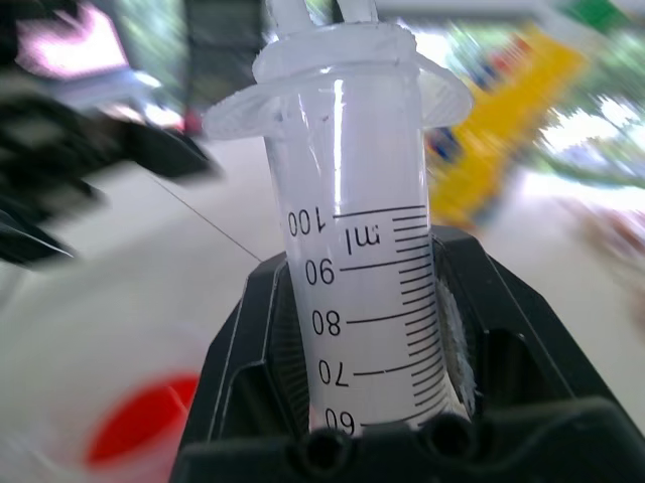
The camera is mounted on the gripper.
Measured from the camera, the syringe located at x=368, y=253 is 8 centimetres away.
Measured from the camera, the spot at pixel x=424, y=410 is 8 centimetres away.
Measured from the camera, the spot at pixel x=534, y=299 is 7 centimetres away.
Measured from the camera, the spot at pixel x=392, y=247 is 8 centimetres away.
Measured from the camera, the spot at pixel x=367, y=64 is 7 centimetres away.
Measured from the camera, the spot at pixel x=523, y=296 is 7 centimetres away.
